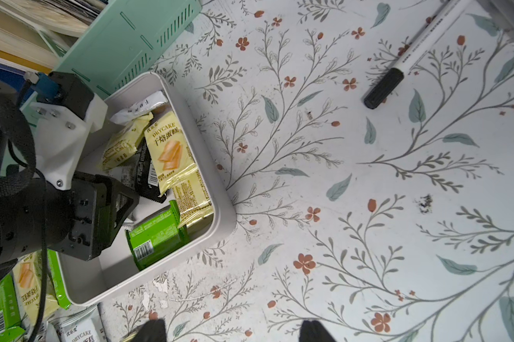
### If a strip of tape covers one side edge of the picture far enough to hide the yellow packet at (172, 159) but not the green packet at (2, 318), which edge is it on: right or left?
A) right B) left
A

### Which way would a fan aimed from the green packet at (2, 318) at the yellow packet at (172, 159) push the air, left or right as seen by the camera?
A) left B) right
B

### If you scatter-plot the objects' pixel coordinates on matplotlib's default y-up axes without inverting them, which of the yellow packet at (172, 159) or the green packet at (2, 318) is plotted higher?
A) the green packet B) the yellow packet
A

